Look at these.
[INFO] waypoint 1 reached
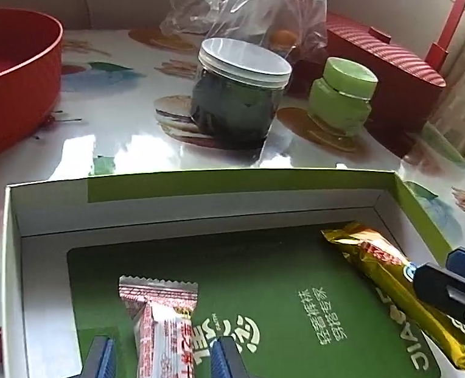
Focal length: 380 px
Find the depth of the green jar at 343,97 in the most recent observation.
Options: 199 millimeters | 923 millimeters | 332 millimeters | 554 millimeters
332 millimeters
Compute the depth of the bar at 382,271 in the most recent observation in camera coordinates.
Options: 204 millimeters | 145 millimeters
204 millimeters
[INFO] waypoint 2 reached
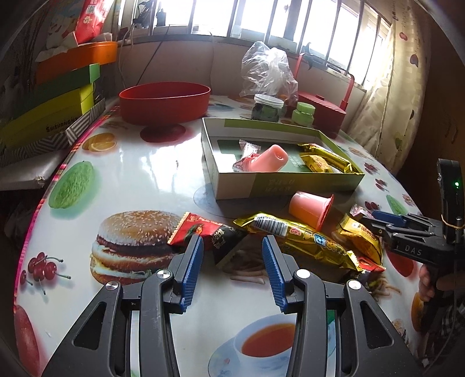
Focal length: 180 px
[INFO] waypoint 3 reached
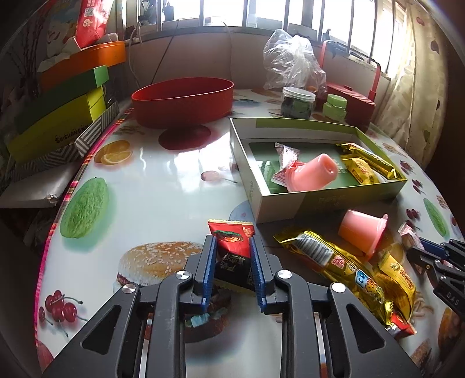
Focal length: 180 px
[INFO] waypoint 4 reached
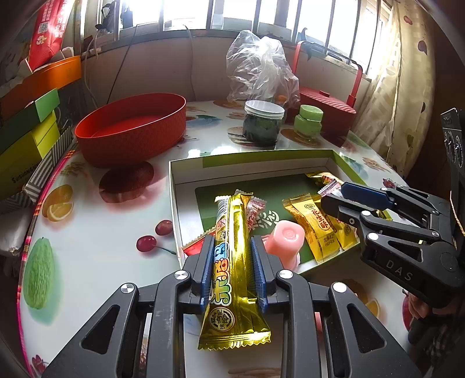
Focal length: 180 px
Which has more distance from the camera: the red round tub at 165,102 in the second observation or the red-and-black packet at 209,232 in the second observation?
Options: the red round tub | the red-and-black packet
the red round tub
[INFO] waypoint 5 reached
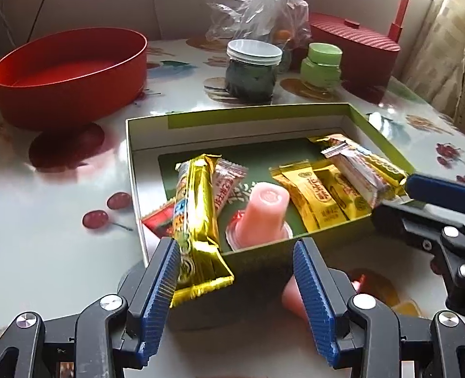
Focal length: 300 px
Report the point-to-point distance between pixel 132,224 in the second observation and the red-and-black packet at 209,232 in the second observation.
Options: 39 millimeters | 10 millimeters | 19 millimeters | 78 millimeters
78 millimeters
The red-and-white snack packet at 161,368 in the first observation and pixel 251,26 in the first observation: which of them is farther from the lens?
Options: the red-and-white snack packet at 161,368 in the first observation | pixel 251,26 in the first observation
pixel 251,26 in the first observation
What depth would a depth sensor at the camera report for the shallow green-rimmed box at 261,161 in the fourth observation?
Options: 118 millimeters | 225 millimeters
225 millimeters
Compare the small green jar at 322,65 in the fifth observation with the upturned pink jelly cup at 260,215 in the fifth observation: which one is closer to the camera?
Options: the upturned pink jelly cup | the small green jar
the upturned pink jelly cup
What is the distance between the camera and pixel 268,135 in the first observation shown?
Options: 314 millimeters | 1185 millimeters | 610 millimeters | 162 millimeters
314 millimeters
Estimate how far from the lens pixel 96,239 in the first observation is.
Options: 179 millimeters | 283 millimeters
179 millimeters
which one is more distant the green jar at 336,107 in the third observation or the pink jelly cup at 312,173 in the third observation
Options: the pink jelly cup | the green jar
the green jar
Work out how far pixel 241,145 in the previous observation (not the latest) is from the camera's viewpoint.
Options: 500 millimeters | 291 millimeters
291 millimeters
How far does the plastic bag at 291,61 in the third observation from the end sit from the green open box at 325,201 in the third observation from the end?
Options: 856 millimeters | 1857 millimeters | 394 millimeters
394 millimeters
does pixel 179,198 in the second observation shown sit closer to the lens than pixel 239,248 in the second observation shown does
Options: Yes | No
No
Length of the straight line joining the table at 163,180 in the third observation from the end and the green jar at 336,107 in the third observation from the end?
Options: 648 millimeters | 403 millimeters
403 millimeters
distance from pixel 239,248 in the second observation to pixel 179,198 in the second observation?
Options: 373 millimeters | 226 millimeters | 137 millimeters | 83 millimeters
83 millimeters
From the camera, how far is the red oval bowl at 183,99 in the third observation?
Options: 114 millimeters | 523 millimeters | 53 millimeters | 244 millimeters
244 millimeters
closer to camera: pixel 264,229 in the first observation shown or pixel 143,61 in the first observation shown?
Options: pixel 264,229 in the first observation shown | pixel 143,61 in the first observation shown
pixel 264,229 in the first observation shown
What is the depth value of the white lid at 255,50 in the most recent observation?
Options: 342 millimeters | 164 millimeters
342 millimeters
